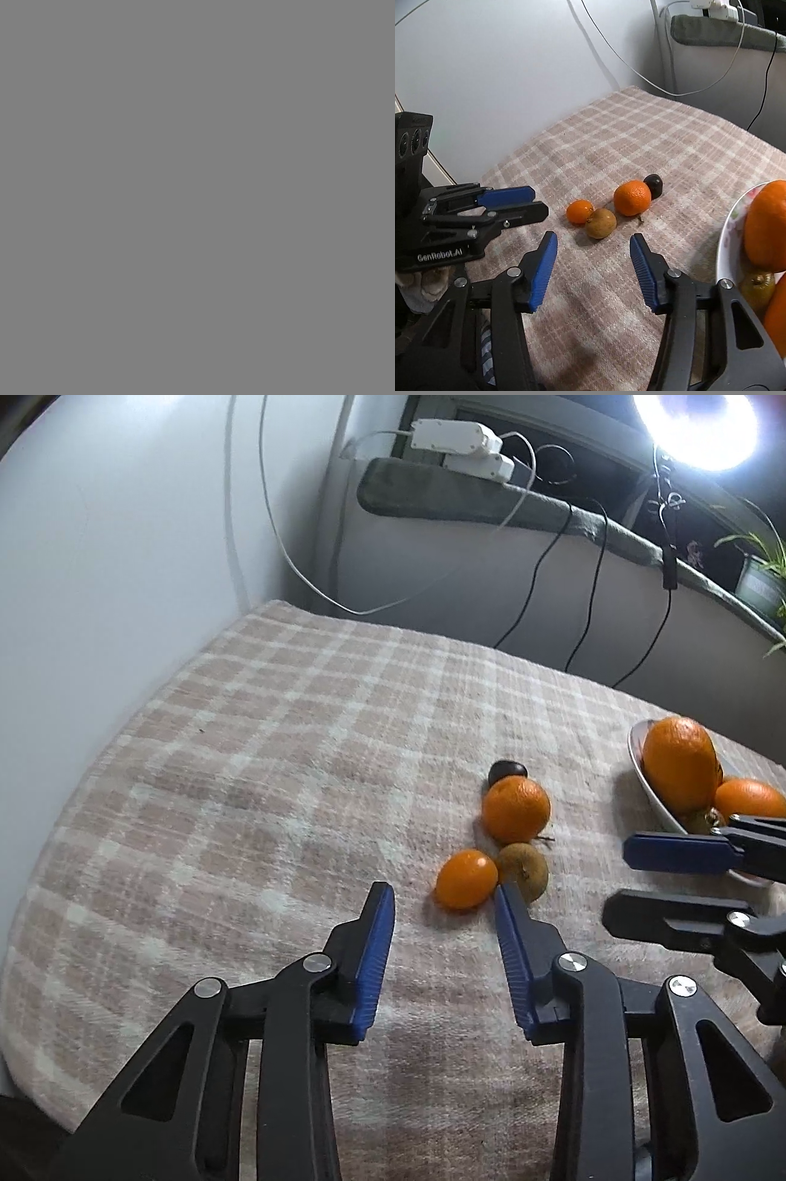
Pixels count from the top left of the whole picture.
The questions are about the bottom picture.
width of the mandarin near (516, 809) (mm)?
Approx. 38 mm
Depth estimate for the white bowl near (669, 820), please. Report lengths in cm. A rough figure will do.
Approx. 20 cm
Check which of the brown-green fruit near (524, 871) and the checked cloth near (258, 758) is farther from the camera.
The checked cloth
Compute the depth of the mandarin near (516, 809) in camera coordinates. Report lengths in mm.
Approx. 184 mm
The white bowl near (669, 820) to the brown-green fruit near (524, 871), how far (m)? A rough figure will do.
Approx. 0.11 m
